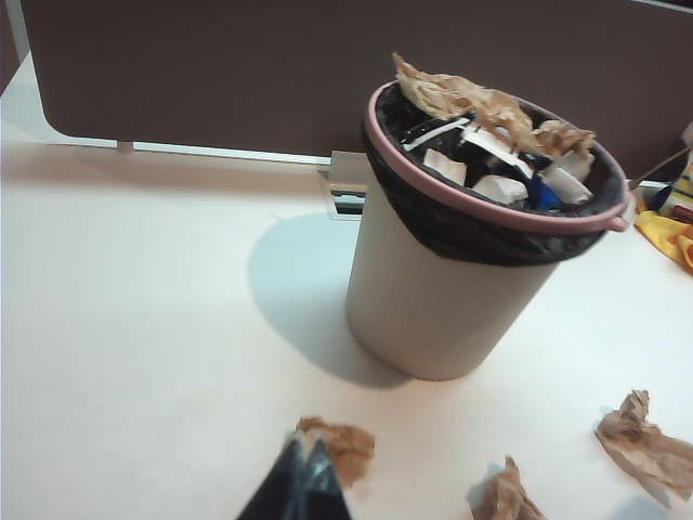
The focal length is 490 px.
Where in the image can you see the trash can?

[444, 291]

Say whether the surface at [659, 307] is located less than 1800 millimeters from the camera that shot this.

Yes.

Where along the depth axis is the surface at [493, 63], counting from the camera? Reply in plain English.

The surface at [493, 63] is at a depth of 784 millimeters.

